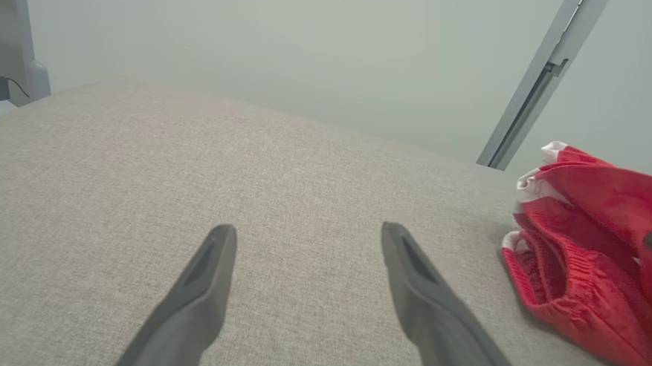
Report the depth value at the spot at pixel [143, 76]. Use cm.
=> 75.4 centimetres.
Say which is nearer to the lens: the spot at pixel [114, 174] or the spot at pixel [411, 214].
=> The spot at pixel [114, 174].
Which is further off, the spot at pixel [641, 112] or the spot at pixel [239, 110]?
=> The spot at pixel [641, 112].
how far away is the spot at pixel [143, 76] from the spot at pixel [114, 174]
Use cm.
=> 56.3 centimetres.
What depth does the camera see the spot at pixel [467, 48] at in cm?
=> 70.8 centimetres.
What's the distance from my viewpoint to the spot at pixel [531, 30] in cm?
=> 68.7 centimetres.
